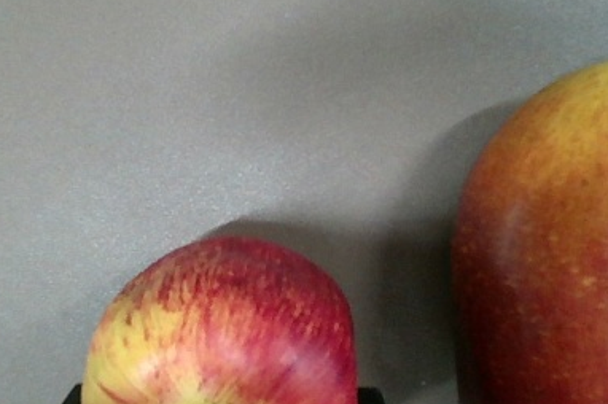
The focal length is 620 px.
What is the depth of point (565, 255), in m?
0.130
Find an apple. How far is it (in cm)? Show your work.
Position in the image: (222, 382)
Opposite edges: (81, 396), (355, 396)
Apparent span = 355 − 81 = 274 px
Actual span ≈ 6.0 cm
Depth = focal length × actual span ÷ apparent span = 620 × 6.0 ÷ 274 = 13.6 cm
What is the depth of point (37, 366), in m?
0.204
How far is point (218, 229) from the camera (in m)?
0.191
